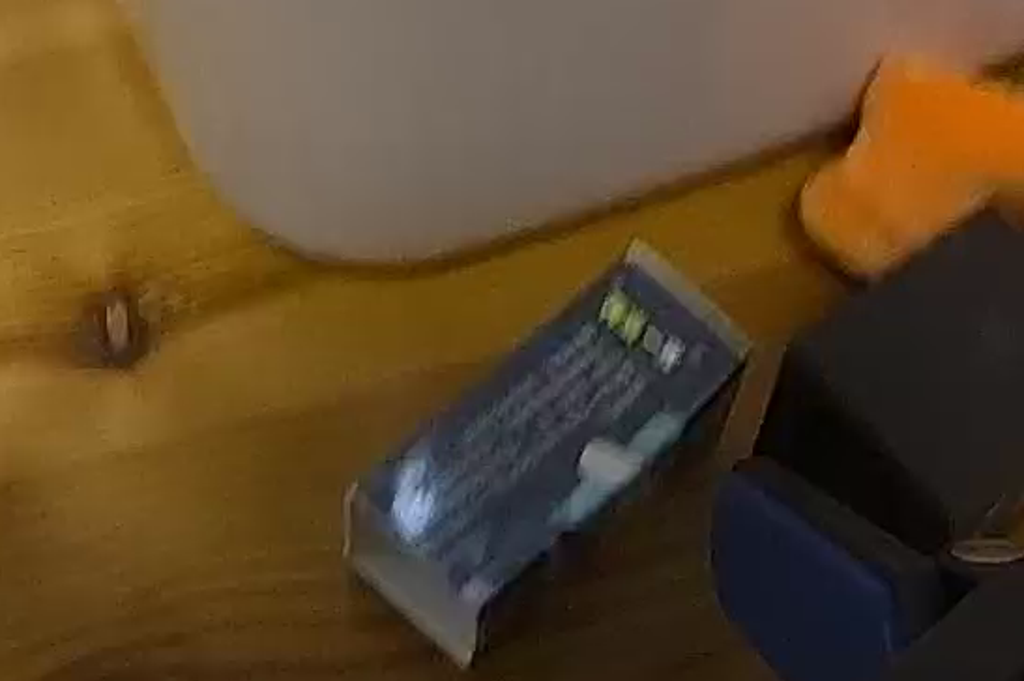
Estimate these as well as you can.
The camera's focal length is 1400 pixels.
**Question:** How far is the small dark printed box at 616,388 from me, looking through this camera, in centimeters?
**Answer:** 17.0 cm

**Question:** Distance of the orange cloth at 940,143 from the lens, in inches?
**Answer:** 7.0 in

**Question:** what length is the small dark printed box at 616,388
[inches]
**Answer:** 2.2 in

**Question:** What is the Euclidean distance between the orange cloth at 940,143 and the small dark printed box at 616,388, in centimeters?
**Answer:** 5.8 cm

